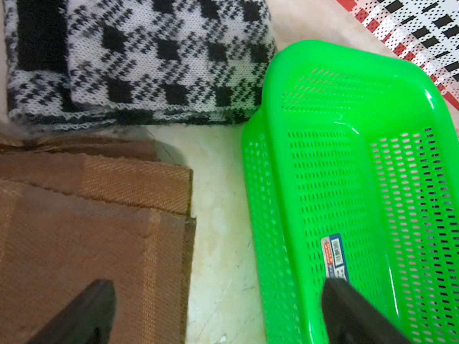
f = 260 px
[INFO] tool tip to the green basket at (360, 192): 0.31 m.
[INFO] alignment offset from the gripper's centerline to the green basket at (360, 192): Right 0.19 m; down 0.12 m.
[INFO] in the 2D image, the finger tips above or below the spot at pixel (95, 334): Above.
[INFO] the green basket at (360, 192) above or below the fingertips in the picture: Above.
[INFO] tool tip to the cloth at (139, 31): 0.18 m.
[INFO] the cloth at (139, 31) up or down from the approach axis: Up.
